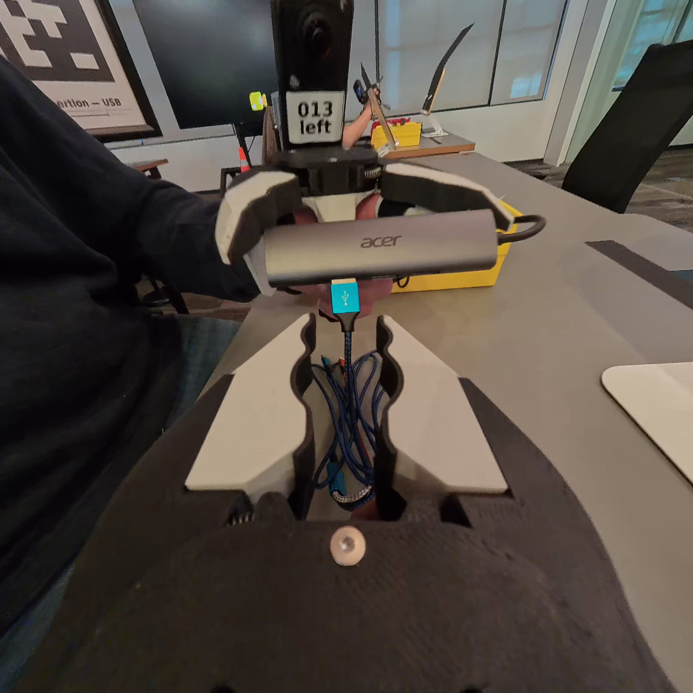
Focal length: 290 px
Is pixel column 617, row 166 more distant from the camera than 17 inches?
Yes
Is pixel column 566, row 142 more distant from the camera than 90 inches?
Yes
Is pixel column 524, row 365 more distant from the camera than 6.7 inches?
Yes
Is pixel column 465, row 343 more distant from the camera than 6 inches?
Yes
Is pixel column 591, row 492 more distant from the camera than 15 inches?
No
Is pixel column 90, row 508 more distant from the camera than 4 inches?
Yes
